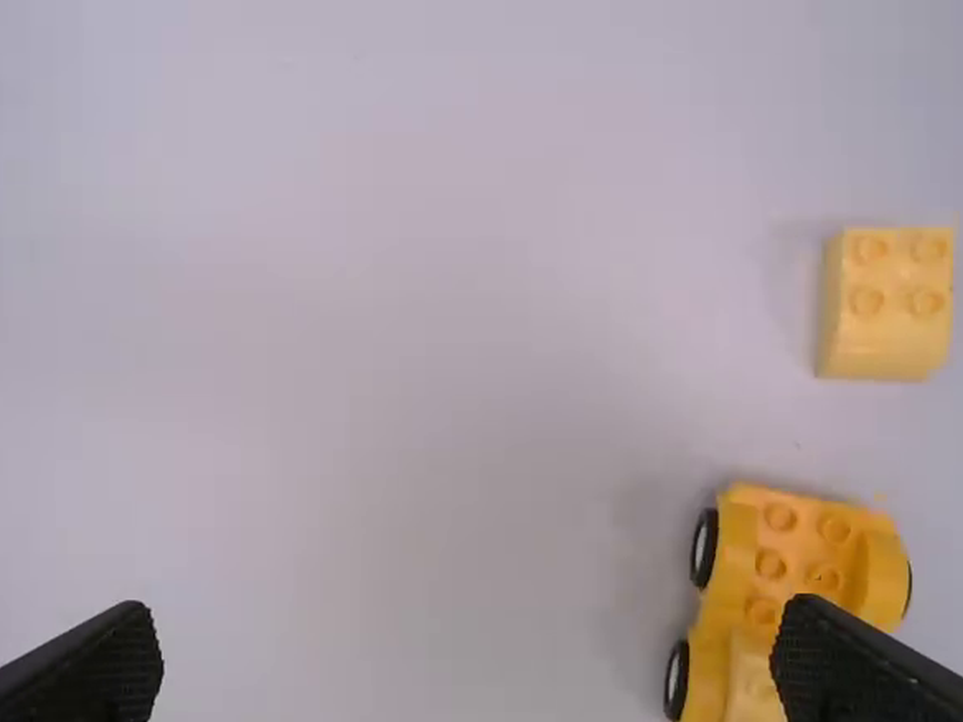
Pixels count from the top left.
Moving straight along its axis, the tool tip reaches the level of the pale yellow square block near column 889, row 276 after 119 mm.
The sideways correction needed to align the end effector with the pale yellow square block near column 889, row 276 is 127 mm right.
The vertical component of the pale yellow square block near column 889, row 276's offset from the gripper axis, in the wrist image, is 22 mm up.
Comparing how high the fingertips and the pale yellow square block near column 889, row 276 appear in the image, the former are lower.
